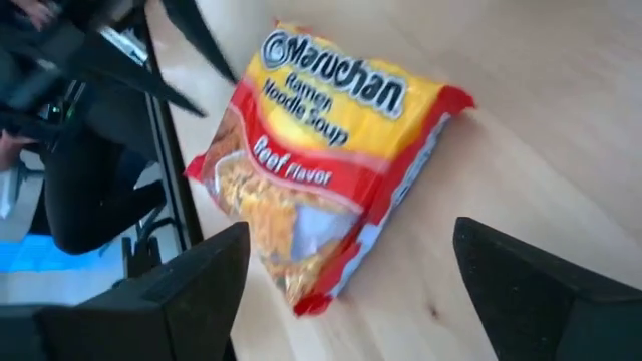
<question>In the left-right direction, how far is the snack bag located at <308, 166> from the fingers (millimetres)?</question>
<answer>The lateral move that lines the hand up with the snack bag located at <308, 166> is 16 mm left.</answer>
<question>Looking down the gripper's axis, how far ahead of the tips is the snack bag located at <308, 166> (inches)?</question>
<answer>The along-axis distance from the fingertips to the snack bag located at <308, 166> works out to 1.5 in.</answer>
